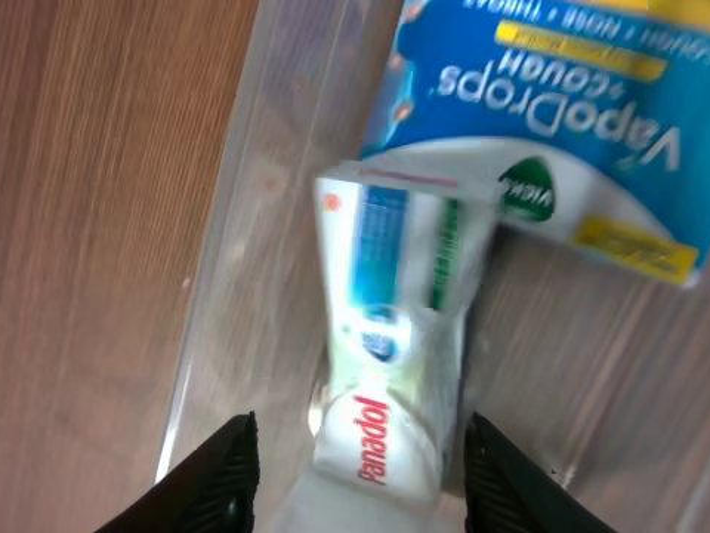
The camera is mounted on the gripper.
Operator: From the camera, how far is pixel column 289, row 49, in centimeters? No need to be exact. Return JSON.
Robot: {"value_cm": 20}
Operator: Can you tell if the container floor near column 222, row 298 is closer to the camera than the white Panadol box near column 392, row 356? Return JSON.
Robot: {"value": false}
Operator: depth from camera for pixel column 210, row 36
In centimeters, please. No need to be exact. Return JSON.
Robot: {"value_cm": 20}
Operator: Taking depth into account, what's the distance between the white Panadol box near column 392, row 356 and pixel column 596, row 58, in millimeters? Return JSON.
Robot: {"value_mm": 100}
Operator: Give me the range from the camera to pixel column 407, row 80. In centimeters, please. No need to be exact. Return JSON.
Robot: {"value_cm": 15}
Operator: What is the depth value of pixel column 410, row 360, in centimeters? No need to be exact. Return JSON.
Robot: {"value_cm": 14}
